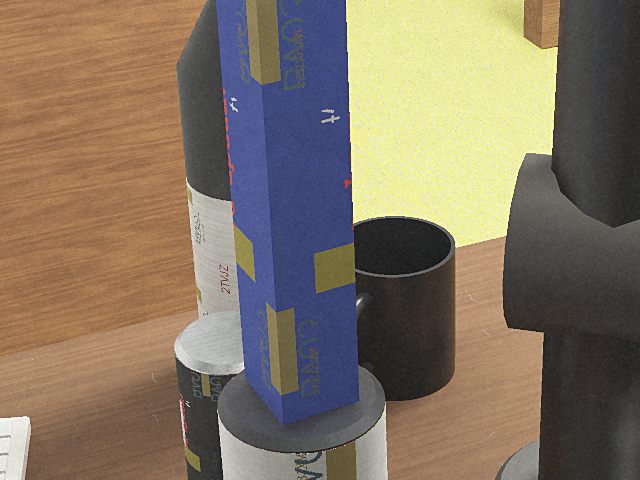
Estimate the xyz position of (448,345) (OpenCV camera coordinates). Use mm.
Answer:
(88, 72, 1047)

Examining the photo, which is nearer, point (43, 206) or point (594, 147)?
point (594, 147)

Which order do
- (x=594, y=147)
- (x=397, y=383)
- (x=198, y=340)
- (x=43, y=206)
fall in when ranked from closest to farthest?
1. (x=594, y=147)
2. (x=198, y=340)
3. (x=397, y=383)
4. (x=43, y=206)

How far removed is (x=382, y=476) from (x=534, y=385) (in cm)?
39.7

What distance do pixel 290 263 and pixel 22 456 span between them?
0.434 meters

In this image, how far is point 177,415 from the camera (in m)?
1.041

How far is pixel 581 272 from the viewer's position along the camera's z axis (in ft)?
2.557

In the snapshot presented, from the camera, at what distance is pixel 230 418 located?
2.161 feet

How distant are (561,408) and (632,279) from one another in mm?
105

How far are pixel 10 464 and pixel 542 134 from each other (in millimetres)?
2448

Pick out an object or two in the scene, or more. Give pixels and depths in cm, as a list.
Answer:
- mug (405,304): 100.8 cm

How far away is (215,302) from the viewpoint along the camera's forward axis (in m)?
1.025

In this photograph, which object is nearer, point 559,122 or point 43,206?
point 559,122

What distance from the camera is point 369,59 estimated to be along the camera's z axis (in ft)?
12.149

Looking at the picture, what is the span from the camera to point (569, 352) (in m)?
0.822

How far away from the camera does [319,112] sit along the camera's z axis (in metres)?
0.589

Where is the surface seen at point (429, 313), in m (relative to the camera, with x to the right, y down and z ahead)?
(0.073, 0.049, 1.018)

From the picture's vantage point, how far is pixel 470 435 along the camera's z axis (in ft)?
3.308
